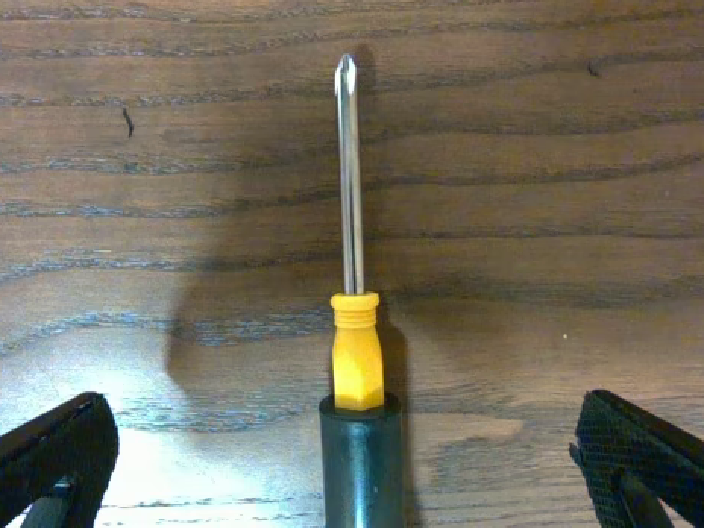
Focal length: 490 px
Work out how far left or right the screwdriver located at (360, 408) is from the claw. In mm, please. 5 mm to the right
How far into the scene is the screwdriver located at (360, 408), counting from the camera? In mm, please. 104 mm
